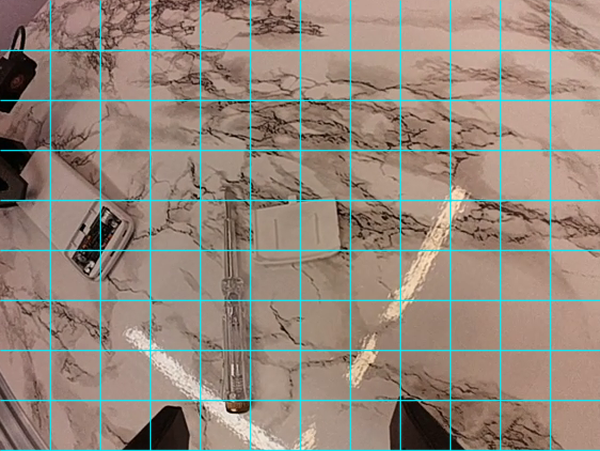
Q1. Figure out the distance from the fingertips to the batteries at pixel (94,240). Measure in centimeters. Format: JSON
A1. {"answer_cm": 19.9}

